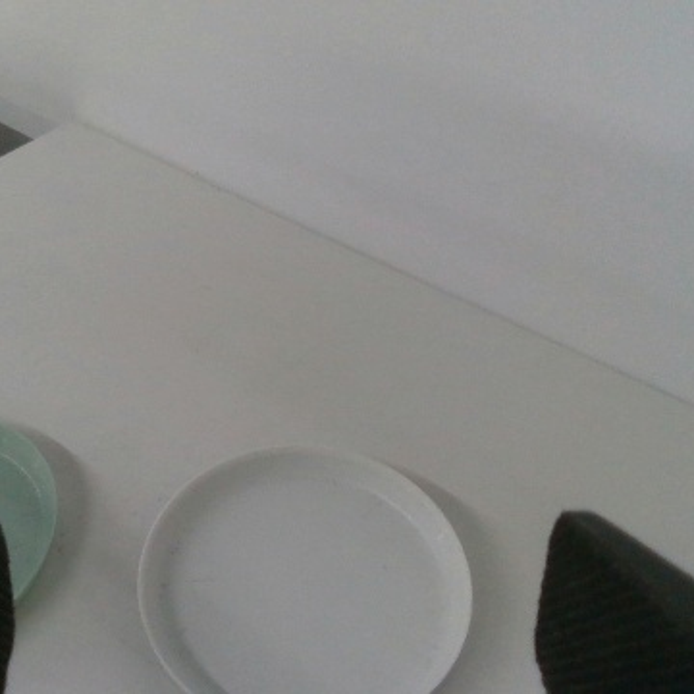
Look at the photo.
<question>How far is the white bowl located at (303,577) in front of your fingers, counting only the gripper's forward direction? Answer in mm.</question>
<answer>341 millimetres.</answer>
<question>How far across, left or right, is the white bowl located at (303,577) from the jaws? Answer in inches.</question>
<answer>Right 1.4 inches.</answer>
